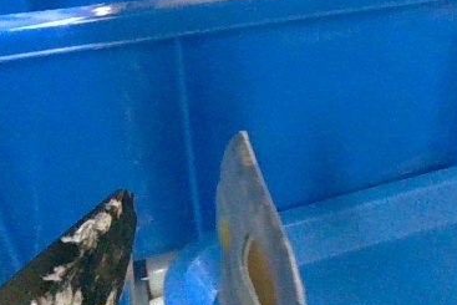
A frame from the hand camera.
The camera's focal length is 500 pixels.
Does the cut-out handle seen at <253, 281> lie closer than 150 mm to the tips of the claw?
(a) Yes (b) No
(a) Yes
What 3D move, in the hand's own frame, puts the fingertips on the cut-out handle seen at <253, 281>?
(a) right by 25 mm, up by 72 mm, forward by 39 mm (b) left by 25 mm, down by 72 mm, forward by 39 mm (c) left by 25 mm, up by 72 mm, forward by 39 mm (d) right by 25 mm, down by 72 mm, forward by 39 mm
(b) left by 25 mm, down by 72 mm, forward by 39 mm
